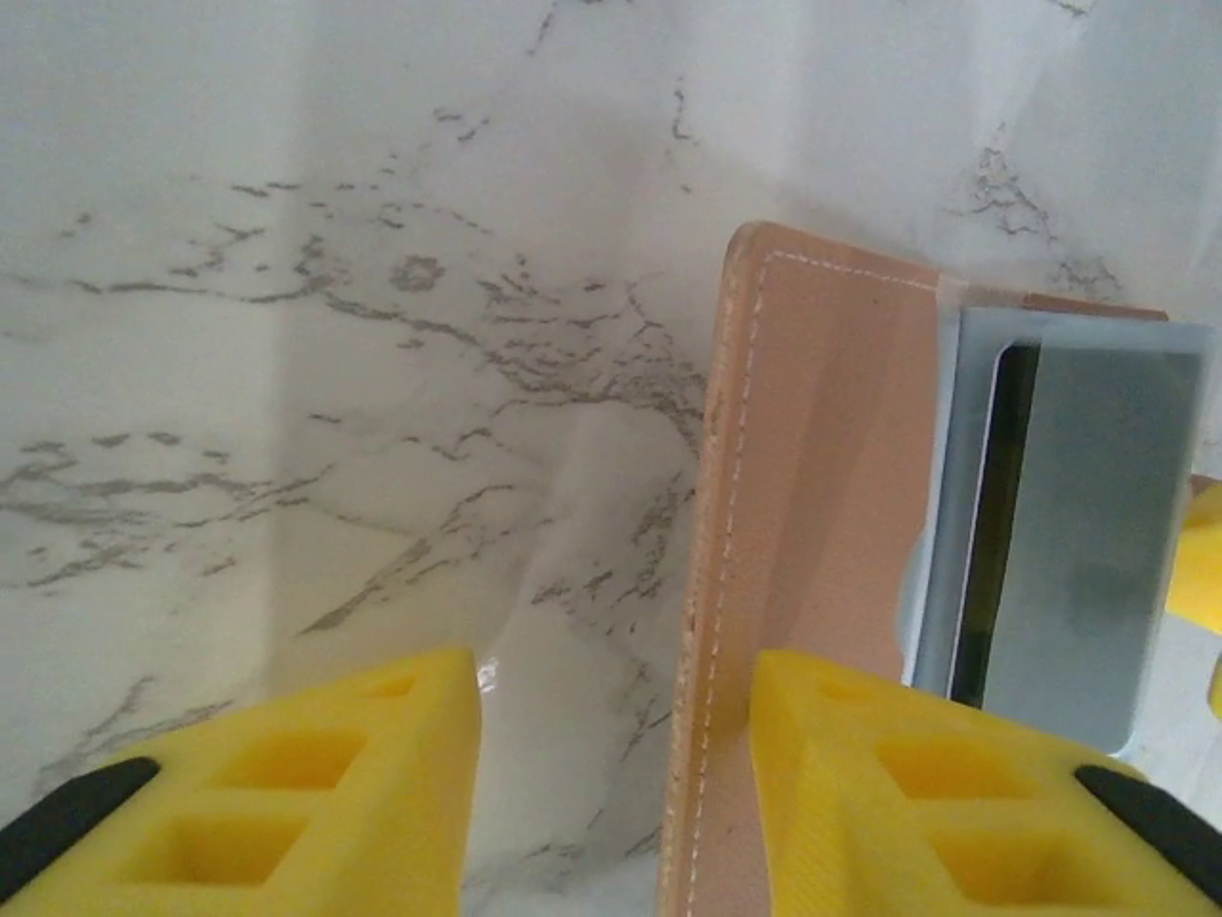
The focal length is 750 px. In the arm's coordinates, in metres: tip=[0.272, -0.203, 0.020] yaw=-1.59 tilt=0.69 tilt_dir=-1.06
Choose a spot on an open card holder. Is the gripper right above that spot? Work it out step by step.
Open card holder: pixel (802, 574)
Spot straight below the gripper: (571, 656)
Gap right in the picture ≈ 0.024 m
Gap up in the picture ≈ 0.013 m
Picture right, in the arm's axes = (cos(yaw), sin(yaw)) = (cos(-1.59), sin(-1.59)) = (-0.019, -1.000)
Picture up, in the arm's axes = (-sin(yaw), cos(yaw)) = (1.000, -0.019)
Move = gap right × picture right + gap up × picture up = 0.024 × (-0.019, -1.000) + 0.013 × (1.000, -0.019) = (0.013, -0.024) m
Goal = tip + move = (0.272, -0.203) + (0.013, -0.024) = (0.285, -0.227) m
Distance to move = √(0.013² + (-0.024)²) = 0.027 m
Lined up (within 0.02 m)? 0.027 ≥ 0.02, so no
